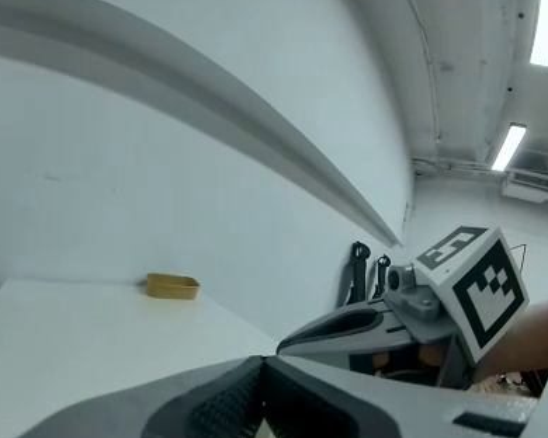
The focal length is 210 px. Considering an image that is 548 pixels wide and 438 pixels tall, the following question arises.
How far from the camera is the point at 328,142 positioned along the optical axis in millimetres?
1177

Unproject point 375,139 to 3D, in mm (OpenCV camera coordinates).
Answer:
(947, -761, 1888)

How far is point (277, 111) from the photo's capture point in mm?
841

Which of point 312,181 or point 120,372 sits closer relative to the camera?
point 120,372

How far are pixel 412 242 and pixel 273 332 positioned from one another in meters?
4.336

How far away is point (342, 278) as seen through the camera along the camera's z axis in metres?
2.001

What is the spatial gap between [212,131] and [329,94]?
75.6cm

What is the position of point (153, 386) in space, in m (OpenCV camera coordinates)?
(-0.043, 0.059, 0.054)

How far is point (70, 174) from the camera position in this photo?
45.5 cm

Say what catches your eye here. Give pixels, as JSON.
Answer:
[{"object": "small tan box", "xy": [172, 284]}, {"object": "white table", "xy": [62, 347]}]

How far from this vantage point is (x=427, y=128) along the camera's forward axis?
2.948 metres

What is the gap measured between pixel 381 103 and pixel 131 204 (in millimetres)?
2382

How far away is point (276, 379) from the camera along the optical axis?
0.254 ft

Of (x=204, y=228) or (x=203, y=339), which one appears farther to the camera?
(x=204, y=228)

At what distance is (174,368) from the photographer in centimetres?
29.2

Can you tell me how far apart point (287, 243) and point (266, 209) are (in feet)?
0.909

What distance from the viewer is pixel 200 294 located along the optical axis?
689 mm

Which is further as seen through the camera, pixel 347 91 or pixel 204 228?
pixel 347 91
